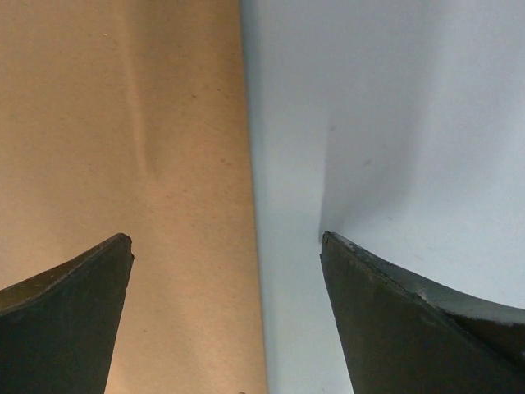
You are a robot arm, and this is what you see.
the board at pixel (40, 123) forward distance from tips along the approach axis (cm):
6.1
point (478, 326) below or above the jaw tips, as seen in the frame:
below
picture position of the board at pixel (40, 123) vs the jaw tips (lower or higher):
higher
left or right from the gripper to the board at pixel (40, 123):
left
